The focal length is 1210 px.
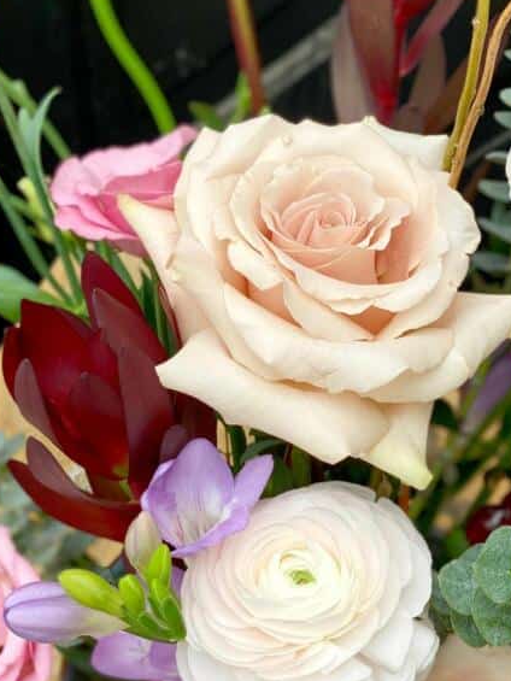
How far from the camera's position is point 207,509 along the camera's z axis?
31cm

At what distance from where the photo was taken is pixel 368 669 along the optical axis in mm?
302

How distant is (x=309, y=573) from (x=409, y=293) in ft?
0.25

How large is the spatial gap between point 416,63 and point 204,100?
48 centimetres

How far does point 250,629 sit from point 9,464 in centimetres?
9

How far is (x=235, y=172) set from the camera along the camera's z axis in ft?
1.04

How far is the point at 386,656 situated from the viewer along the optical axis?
12.0 inches

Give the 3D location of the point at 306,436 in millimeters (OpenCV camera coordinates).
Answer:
(12, 23, 290)

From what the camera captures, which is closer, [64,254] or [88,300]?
[88,300]

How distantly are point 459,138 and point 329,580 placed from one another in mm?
122

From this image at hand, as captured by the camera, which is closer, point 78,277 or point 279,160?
point 279,160

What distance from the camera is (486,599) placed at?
32cm

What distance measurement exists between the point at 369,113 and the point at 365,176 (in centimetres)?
16

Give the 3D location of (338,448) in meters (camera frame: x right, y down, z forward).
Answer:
(0.02, 0.03, 0.29)

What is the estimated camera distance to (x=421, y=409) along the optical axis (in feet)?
1.02

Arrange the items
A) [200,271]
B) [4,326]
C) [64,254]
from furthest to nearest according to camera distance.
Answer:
[4,326]
[64,254]
[200,271]

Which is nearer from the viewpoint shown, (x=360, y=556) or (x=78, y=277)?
(x=360, y=556)

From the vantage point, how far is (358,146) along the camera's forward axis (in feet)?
1.05

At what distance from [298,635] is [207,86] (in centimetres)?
66

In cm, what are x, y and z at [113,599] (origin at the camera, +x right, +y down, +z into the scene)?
(-4, 7, 31)

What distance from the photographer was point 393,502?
364 millimetres

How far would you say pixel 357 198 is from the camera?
314 mm

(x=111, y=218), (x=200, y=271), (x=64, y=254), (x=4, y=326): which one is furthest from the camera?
(x=4, y=326)
